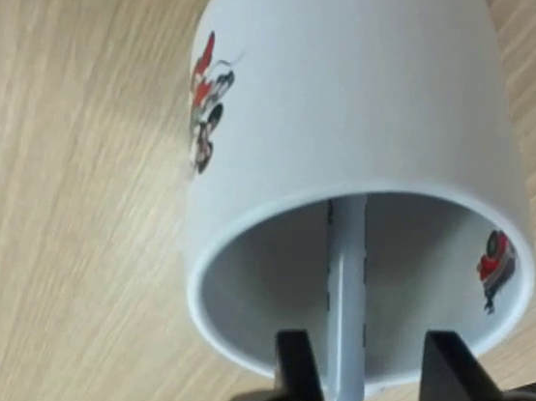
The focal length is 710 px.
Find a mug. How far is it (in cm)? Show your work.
Position in the image: (352, 109)
Endpoints: (194, 172), (523, 172)
Apparent span = 523 - 194 = 329 px
Real span ≈ 8.1 cm
Depth = focal length * real span / apparent span = 710 * 8.1 / 329 = 17.5 cm
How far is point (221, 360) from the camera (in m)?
0.398
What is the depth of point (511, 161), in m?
0.173
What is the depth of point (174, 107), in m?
0.255
